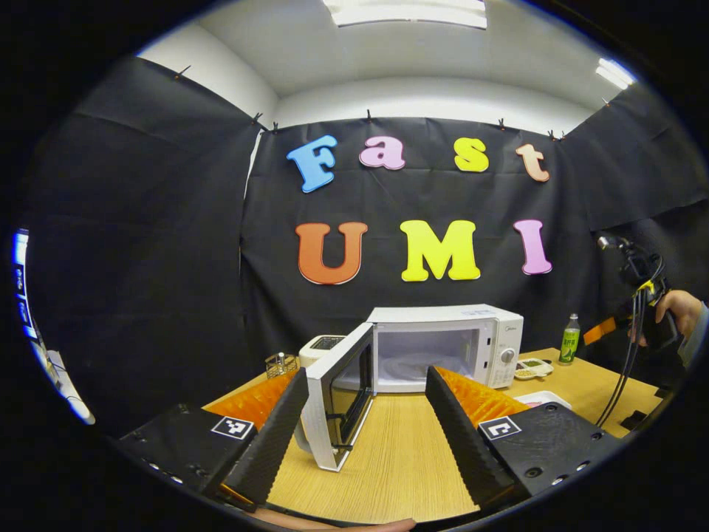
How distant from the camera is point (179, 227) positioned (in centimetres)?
68.3

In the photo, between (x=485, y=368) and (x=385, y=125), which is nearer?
(x=485, y=368)

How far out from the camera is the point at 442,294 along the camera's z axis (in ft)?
2.929

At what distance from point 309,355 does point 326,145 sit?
1.050m

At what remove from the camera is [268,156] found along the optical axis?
102.6 cm

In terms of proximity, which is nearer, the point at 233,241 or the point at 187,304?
the point at 187,304

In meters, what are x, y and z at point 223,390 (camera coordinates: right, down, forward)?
(-0.560, 0.578, 0.741)

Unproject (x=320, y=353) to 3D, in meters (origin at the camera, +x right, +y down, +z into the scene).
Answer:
(-0.082, 0.227, 0.505)

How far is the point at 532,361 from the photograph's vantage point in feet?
1.859

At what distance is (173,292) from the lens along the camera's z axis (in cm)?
64.8

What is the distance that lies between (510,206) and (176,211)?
4.507 feet

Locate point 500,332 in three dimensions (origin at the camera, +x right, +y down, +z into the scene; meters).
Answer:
(0.332, 0.173, 0.447)

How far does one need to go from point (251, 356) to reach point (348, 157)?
1.127 metres

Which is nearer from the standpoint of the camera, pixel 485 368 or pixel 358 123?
pixel 485 368

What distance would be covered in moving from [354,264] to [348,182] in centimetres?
42.6

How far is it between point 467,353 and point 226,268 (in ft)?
3.031

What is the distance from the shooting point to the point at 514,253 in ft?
2.735

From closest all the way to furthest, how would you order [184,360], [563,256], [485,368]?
[485,368]
[184,360]
[563,256]

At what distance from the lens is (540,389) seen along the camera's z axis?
396mm

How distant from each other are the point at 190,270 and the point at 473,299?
1111 mm

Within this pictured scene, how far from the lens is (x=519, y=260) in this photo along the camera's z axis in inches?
32.43

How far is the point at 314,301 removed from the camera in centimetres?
93.8

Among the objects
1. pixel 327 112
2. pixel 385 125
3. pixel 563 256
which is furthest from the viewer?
pixel 327 112
